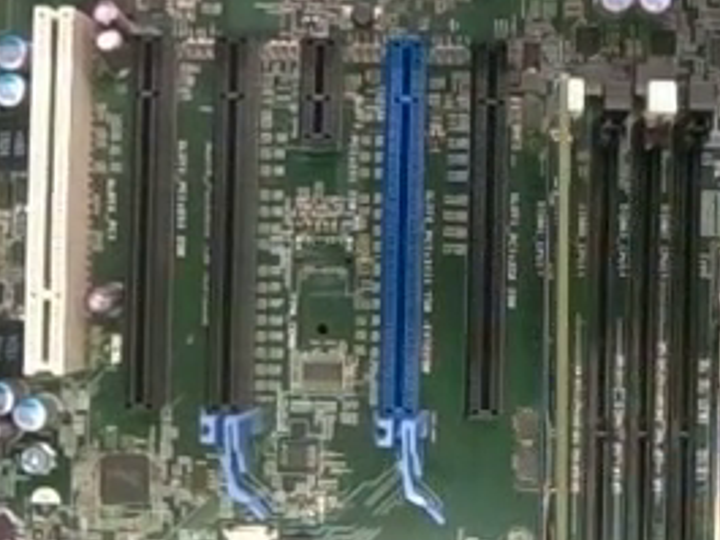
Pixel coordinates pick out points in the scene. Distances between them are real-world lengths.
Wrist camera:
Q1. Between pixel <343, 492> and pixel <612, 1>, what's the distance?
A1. About 0.14 metres

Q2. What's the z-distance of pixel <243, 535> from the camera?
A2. About 0.27 metres

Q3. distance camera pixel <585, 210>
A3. About 0.26 metres

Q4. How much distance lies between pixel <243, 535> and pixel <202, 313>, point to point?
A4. About 0.06 metres

